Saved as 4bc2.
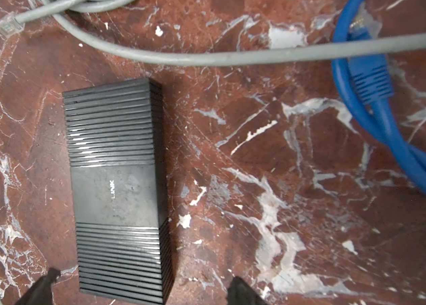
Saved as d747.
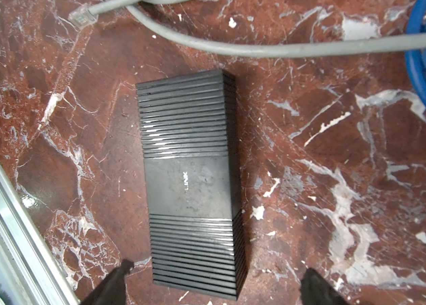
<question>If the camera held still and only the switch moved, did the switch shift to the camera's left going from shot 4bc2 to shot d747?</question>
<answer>no</answer>
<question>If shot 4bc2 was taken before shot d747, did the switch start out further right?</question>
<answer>no</answer>
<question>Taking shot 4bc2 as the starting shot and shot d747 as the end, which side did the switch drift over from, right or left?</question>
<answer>left</answer>
